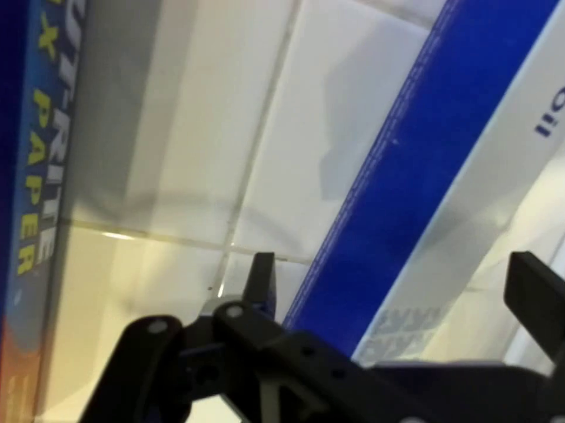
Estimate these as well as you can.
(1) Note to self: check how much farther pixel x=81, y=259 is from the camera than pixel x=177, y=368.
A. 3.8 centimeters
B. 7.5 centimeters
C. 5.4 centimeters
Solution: B
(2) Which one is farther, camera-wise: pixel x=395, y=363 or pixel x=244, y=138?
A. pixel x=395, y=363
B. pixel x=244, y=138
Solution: B
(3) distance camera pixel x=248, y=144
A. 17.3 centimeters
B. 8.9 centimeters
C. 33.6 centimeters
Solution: A
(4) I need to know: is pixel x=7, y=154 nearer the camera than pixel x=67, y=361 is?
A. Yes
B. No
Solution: A
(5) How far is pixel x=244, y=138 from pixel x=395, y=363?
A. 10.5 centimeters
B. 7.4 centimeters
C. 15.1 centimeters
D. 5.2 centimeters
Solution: A
